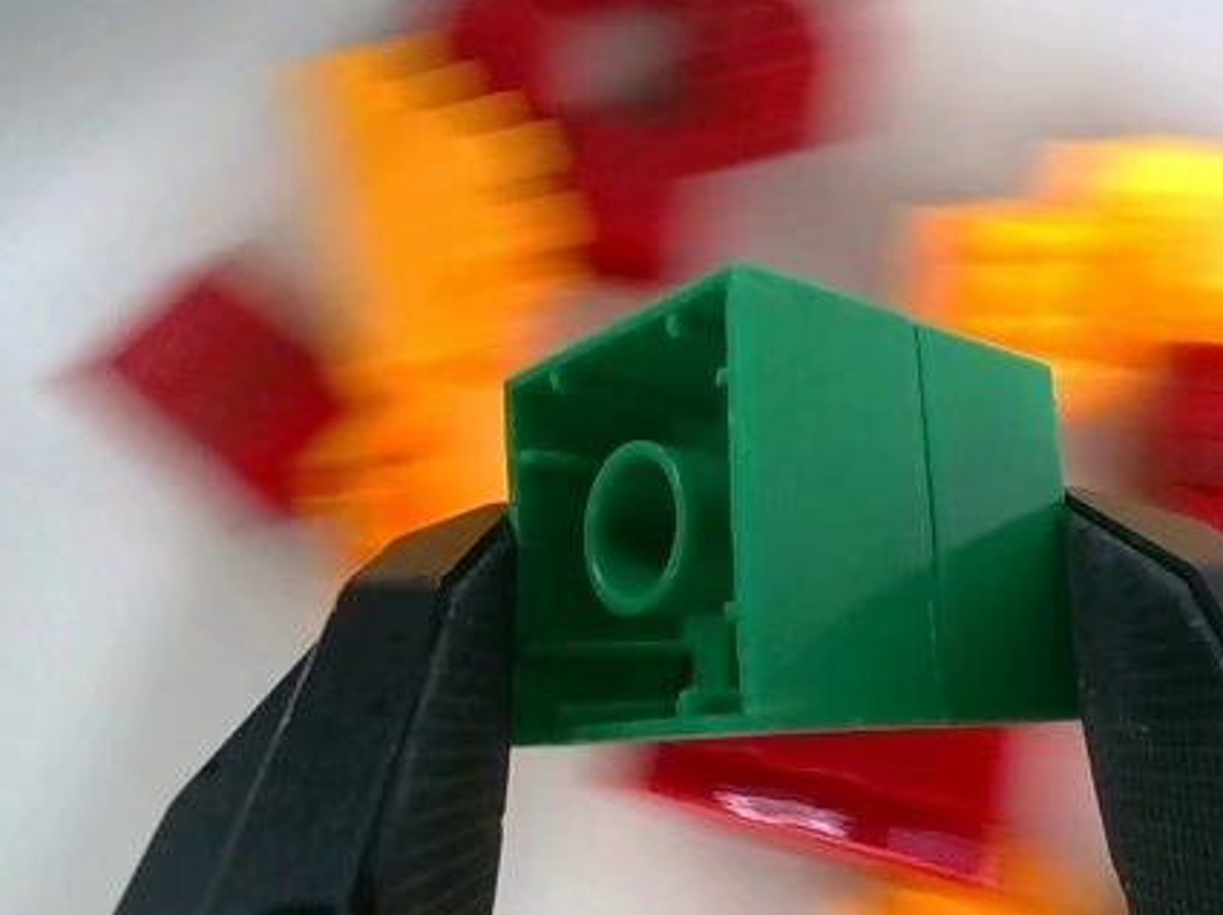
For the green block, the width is 50 mm.
